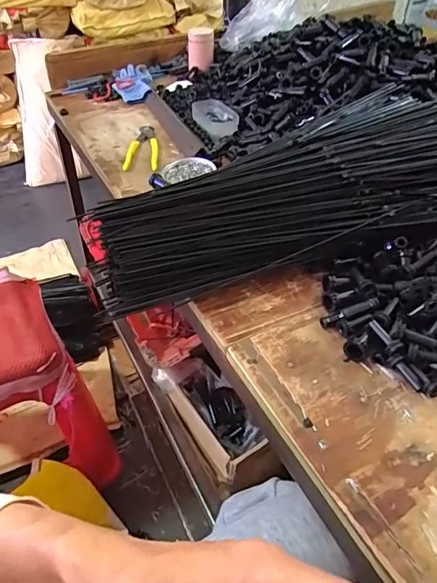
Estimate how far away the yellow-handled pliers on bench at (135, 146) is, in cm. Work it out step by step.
Opposite edges: (152, 126), (152, 171)
Actual span: about 8.5 cm
Span in pixels = 171 - 126 = 45 px
Focal length: about 450 px
Distance from the camera = focal length * actual span / span in pixels = 450 * 8.5 / 45 = 85.0 cm
